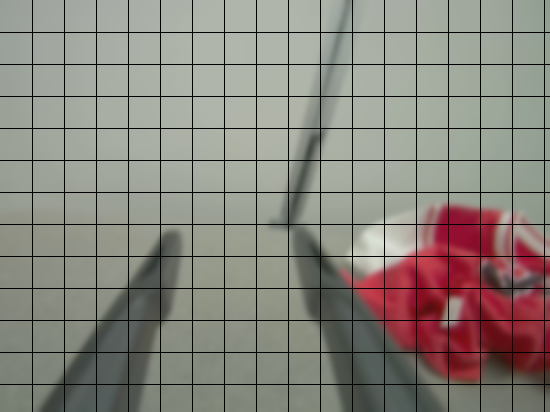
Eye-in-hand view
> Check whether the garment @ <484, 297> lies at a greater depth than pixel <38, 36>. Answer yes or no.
No.
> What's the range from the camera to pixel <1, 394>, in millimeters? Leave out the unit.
158
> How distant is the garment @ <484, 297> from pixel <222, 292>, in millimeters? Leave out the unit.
237
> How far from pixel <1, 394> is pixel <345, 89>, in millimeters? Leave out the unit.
763
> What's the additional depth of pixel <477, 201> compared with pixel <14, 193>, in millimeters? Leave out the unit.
272
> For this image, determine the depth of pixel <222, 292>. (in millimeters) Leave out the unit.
289
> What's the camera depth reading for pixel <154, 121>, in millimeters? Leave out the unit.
640
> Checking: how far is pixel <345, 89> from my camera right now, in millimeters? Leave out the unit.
703
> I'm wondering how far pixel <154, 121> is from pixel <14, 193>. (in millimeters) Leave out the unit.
412
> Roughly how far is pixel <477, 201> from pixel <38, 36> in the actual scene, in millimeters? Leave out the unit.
1216
